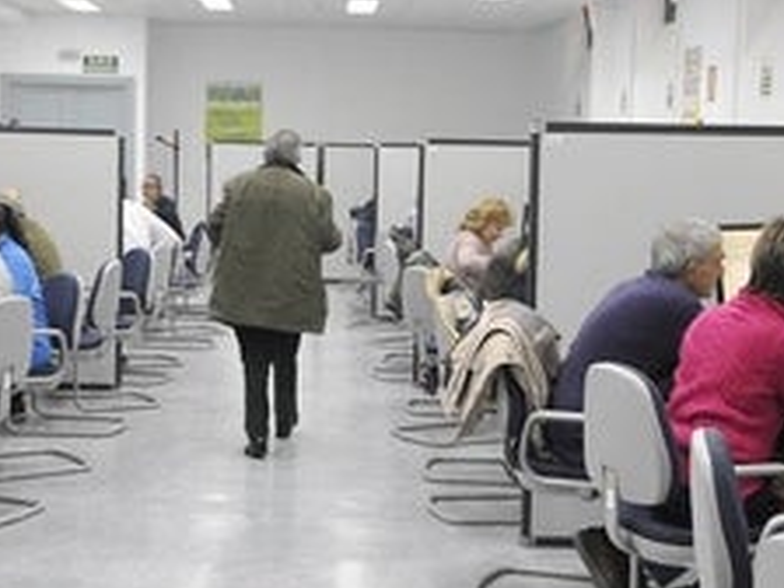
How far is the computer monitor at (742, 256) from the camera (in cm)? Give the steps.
Edge pixels: (732, 224), (730, 300)
Physical span ≈ 23.0 cm
Span in pixels = sqrt((732 - 730)^2 + (300 - 224)^2) = 76 px
Focal length ≈ 1460 px
Distance = focal length * physical span / span in pixels = 1460 * 23.0 / 76 = 441.8 cm
